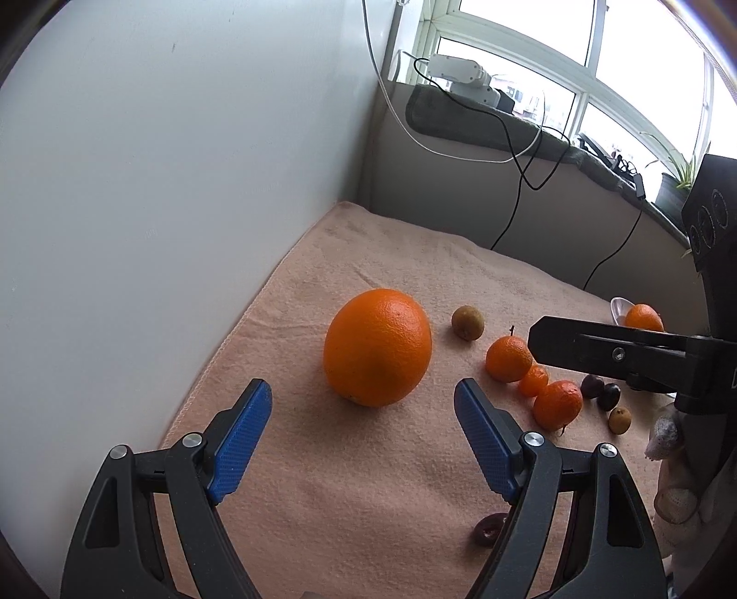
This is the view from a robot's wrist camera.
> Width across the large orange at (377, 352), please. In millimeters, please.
around 60 millimeters
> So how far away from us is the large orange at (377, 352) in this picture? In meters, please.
around 0.141 meters
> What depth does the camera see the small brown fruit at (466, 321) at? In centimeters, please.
around 21.6 centimeters
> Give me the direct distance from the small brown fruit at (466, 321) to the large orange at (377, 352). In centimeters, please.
around 10.8 centimeters
